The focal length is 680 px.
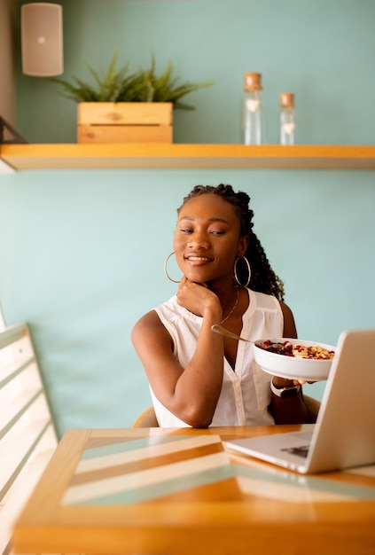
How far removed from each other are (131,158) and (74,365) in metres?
0.89

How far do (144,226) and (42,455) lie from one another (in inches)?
39.8

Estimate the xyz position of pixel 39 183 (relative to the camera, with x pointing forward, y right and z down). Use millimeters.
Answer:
(2740, -598, -378)

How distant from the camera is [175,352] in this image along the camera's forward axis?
5.28 feet

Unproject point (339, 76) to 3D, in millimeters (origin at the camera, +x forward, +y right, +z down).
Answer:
(2818, 630, -834)

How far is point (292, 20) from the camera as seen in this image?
9.20 feet

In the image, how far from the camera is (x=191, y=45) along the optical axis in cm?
279

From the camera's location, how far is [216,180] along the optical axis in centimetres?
279

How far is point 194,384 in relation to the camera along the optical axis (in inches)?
54.2

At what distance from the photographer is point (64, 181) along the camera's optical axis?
2746 millimetres

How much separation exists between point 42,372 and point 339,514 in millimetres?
2107

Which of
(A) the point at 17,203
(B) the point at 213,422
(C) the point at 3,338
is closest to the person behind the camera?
(B) the point at 213,422

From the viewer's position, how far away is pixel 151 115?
8.36 ft

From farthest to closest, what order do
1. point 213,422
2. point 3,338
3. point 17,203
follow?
1. point 17,203
2. point 3,338
3. point 213,422

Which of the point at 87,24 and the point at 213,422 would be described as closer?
the point at 213,422

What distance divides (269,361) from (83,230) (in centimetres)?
164

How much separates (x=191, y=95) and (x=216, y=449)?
1964 mm

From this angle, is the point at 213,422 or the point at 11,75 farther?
the point at 11,75

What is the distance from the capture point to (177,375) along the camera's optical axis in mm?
1432

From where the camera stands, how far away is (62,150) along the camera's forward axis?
2461 mm

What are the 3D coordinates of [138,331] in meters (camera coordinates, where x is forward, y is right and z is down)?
(1.58, -0.11, 0.12)

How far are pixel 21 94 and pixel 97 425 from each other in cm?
138

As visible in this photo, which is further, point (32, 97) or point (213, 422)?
point (32, 97)
